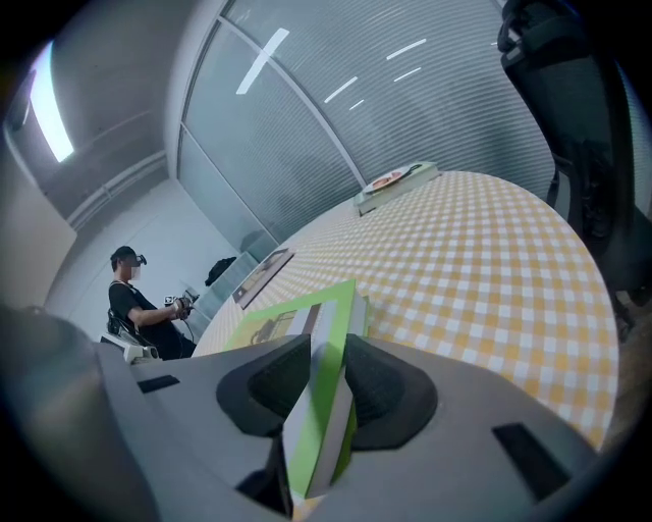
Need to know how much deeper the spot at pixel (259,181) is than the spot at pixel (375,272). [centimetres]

~90.7 cm

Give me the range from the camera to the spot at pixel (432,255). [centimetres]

~16.8 cm

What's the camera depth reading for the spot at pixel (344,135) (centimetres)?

~66.5 cm

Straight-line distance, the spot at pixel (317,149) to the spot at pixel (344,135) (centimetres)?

~18.4 cm

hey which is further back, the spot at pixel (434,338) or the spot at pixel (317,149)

the spot at pixel (317,149)

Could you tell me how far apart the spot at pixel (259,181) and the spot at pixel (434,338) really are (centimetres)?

~139.2 cm

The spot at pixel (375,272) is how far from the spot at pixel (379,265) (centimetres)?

~1.4 cm

